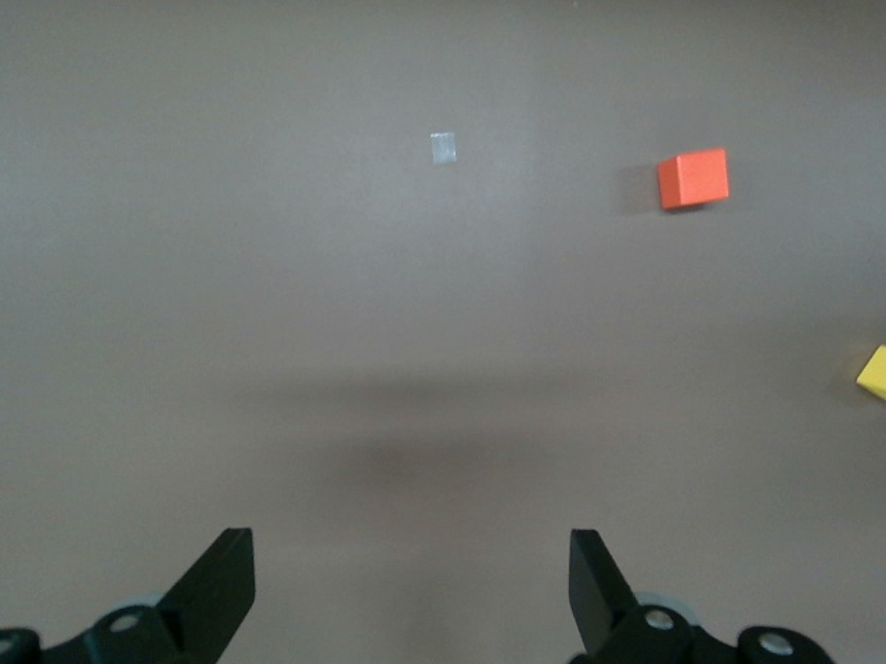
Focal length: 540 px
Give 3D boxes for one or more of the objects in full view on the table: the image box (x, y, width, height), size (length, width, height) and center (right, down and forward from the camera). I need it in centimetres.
orange cube: [658, 148, 72, 62], [5.2, 5.0, 5.0], [25.4, -15.6, 54.7] cm

